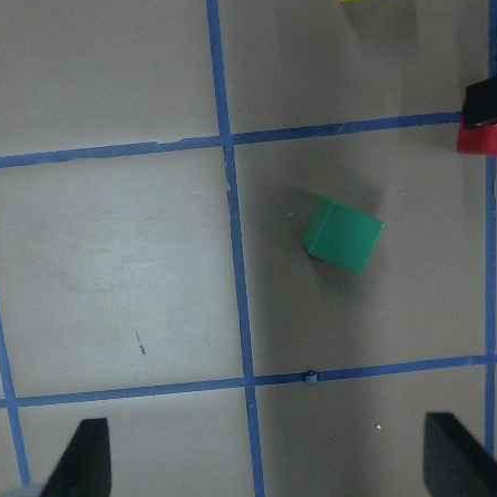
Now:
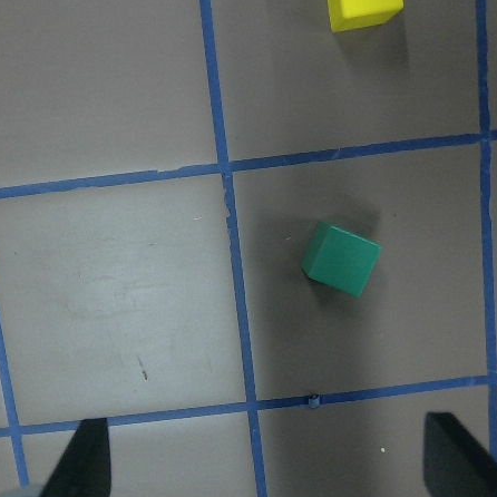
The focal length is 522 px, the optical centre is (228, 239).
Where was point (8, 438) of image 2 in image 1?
[4, 410]
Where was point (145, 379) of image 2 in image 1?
[143, 353]
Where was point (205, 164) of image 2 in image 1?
[206, 136]
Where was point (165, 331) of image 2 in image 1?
[163, 306]
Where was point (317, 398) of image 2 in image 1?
[314, 375]
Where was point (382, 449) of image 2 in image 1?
[379, 427]
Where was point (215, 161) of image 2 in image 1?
[217, 133]
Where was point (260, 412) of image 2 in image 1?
[257, 388]
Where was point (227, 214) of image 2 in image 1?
[228, 188]
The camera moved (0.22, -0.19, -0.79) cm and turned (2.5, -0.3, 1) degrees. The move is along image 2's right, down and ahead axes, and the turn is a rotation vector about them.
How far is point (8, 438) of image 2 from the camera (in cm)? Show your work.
Match in image 1: (4, 410)
Lens distortion: small
Corrected for the turn = (4, 410) rotated by (-2.5, 0.3, -1) degrees = (7, 439)
Parallax in x = 7 − 8 = -1 px, too small to triangulate
Depth by eye ≈ 52.4 cm
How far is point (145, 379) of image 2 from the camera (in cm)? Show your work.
Match in image 1: (143, 353)
Lens distortion: small
Corrected for the turn = (143, 353) rotated by (-2.5, 0.3, -1) degrees = (147, 378)
Parallax in x = 147 − 145 = 2 px, too small to triangulate
Depth by eye ≈ 51.6 cm
